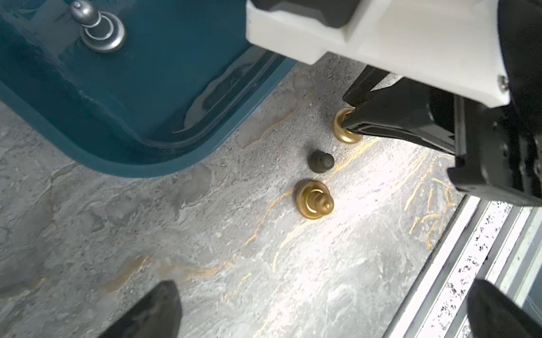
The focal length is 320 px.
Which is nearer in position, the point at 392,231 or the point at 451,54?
the point at 451,54

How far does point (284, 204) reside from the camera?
0.23 meters

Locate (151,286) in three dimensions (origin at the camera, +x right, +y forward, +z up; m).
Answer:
(-0.070, 0.225, -0.066)

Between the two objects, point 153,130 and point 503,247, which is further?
point 503,247

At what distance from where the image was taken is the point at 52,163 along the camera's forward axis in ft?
0.72

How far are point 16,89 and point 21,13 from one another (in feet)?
0.28

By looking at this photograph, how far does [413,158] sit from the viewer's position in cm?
24.2

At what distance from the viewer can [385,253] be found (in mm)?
240

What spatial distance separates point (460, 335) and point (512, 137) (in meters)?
0.20

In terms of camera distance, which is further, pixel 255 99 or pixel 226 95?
pixel 226 95

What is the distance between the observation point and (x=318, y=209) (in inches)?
8.03

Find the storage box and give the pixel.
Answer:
(134, 156)

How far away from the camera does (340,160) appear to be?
0.24 metres

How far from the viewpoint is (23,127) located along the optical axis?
0.716 ft

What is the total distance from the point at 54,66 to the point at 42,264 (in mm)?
110

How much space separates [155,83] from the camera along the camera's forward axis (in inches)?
8.72

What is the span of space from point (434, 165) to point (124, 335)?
0.23 metres

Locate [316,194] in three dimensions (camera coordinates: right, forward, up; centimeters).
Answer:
(3.2, 21.9, -1.5)
